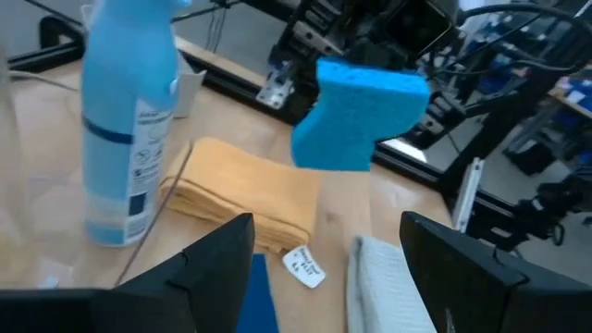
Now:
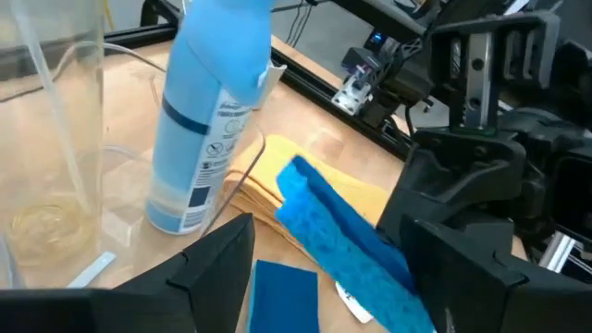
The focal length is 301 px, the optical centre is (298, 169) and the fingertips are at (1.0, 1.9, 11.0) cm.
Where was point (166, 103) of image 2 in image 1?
[87, 120]
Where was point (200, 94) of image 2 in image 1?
[118, 107]
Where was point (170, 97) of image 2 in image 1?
[89, 115]
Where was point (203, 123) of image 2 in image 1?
[127, 133]
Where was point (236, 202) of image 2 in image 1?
[176, 205]
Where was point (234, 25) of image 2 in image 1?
[137, 41]
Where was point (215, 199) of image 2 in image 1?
[153, 206]
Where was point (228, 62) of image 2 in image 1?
[139, 74]
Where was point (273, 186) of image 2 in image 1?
[211, 185]
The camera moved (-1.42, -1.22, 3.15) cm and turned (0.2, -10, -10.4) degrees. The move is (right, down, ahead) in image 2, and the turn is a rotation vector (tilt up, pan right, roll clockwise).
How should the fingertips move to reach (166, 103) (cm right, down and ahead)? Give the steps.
Match in image 1: (87, 120)
Lens distortion: small
With the camera's turn undone = (87, 120) rotated by (-0.2, 10, 10.4) degrees = (168, 96)
Parallax in y = 96 - 103 = -7 px, too small to triangulate
Depth by eye ≈ 18.7 cm
Right of the camera = (x - centre x) * depth / focal length = (166 - 298) * 18.7 / 301 = -8.2 cm
Down from the camera = (y - centre y) * depth / focal length = (103 - 169) * 18.7 / 301 = -4.1 cm
From the fingertips = (right, down, depth) - fingertips = (-8.2, -4.1, 18.7) - (1.0, 1.9, 11.0) = (-9.2, -6.0, 7.7) cm
If I closed now, would that point be between the fingertips? no
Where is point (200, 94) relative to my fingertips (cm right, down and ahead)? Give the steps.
Match in image 1: (118, 107)
Lens distortion: small
With the camera's turn undone = (118, 107) rotated by (-0.2, 10, 10.4) degrees = (196, 88)
Parallax in y = 88 - 94 = -6 px, too small to triangulate
Depth by eye ≈ 17.4 cm
Right of the camera = (x - centre x) * depth / focal length = (200 - 298) * 17.4 / 301 = -5.7 cm
Down from the camera = (y - centre y) * depth / focal length = (94 - 169) * 17.4 / 301 = -4.3 cm
From the fingertips = (right, down, depth) - fingertips = (-5.7, -4.3, 17.4) - (1.0, 1.9, 11.0) = (-6.7, -6.2, 6.4) cm
If I closed now, would that point be between the fingertips? no
